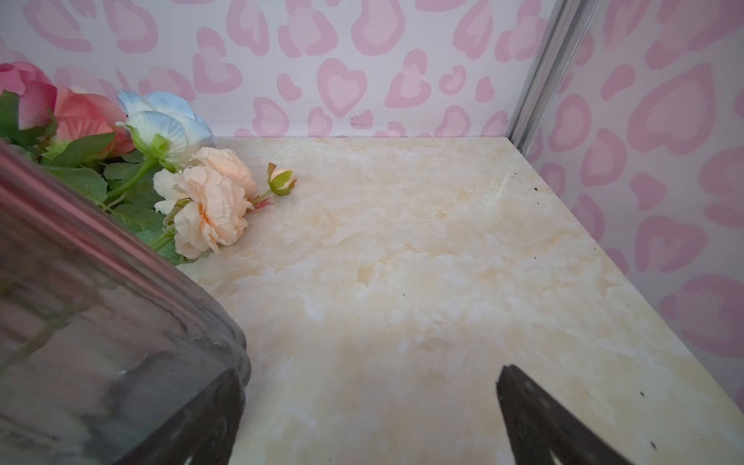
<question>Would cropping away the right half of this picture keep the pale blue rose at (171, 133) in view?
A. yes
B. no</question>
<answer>A</answer>
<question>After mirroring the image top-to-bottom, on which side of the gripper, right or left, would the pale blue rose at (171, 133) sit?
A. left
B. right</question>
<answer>A</answer>
